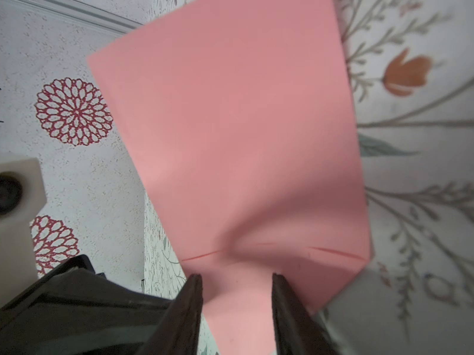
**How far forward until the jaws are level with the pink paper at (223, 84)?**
0.020 m

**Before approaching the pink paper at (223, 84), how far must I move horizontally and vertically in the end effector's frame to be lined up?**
0.004 m to the left; 0.082 m up

